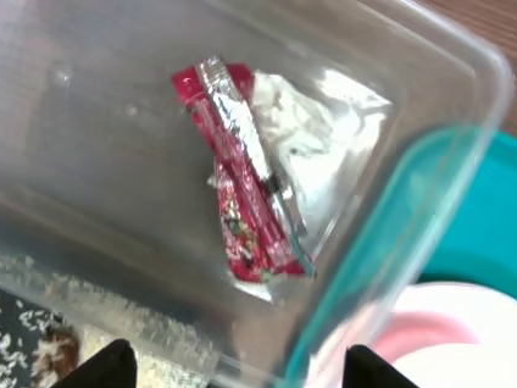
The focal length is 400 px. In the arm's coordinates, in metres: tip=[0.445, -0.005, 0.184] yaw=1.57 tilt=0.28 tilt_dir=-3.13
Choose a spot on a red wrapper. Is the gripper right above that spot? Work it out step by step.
Red wrapper: pixel (266, 255)
Where the gripper would land: (240, 233)
Error right in the image ≈ 0.016 m
Error up in the image ≈ -0.013 m
Image right, in the arm's axes = (cos(yaw), sin(yaw)) = (cos(1.57), sin(1.57)) = (0.001, 1.000)
Image up, in the arm's axes = (-sin(yaw), cos(yaw)) = (-1.000, 0.001)
Move = error right × image right + error up × image up = 0.016 × (0.001, 1.000) + (-0.013) × (-1.000, 0.001) = (0.013, 0.016) m
New position = tip + move = (0.445, -0.005) + (0.013, 0.016) = (0.458, 0.011) m
Distance to move = √(0.013² + 0.016²) = 0.021 m
Lined up (within 0.02 m)? 0.021 ≥ 0.02, so no
